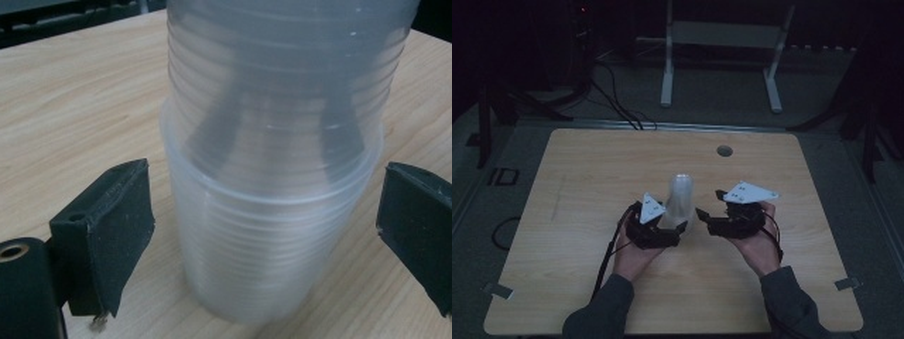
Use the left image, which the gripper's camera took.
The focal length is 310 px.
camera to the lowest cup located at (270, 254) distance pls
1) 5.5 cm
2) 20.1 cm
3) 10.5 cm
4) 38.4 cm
3

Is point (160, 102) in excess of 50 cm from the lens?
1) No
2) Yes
1

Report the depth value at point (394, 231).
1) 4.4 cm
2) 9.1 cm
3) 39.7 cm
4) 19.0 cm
2

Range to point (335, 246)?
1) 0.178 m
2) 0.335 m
1

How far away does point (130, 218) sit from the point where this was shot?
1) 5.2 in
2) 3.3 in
2

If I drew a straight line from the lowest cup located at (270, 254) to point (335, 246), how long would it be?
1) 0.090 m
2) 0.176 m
1

